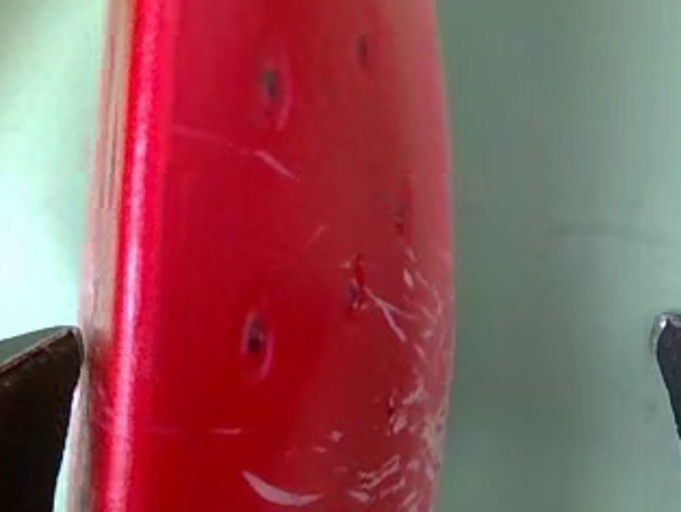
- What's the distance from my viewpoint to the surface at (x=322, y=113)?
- 6.6 centimeters from the camera.
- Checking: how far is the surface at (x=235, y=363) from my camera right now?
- 6.2 centimeters from the camera.
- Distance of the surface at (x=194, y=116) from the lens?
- 5.8 centimeters or so.
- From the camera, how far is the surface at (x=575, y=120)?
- About 11.0 centimeters from the camera.
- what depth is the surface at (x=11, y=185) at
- Maybe 12.5 centimeters.
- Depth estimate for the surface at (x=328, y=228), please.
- Its depth is about 6.7 centimeters.
